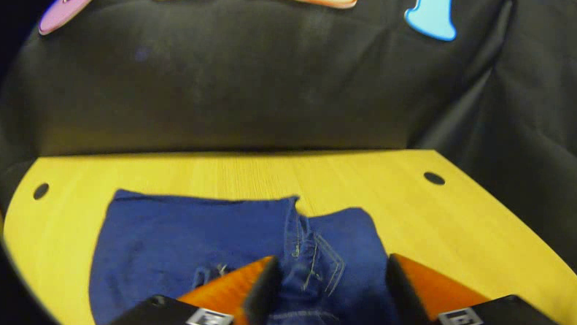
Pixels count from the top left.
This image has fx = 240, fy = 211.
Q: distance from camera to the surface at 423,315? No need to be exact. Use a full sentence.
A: The distance between the camera and the surface at 423,315 comes out to 6 cm.
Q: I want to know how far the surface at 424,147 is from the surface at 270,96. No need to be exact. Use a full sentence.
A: The 3D distance between the surface at 424,147 and the surface at 270,96 comes to 43 cm.
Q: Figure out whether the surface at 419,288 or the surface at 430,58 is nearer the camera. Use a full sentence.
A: In this photo, of the surface at 430,58 and the surface at 419,288, the one closer to the camera is the surface at 419,288.
